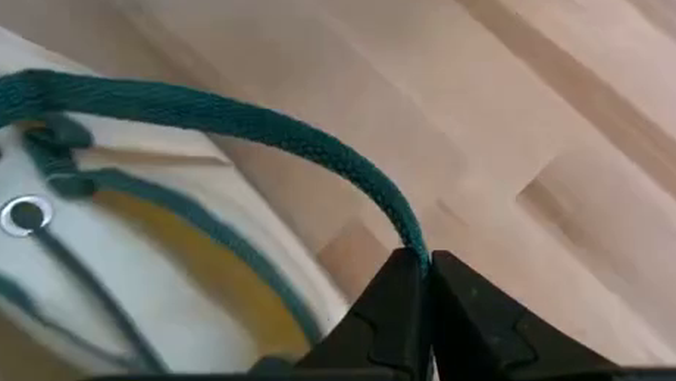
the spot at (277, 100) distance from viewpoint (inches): 8.8
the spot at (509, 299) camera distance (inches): 3.0
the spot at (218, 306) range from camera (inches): 8.7
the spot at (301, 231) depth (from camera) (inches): 8.8
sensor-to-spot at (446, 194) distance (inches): 8.0
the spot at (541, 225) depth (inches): 7.6
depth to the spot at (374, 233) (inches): 8.4
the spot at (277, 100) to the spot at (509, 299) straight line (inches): 6.6
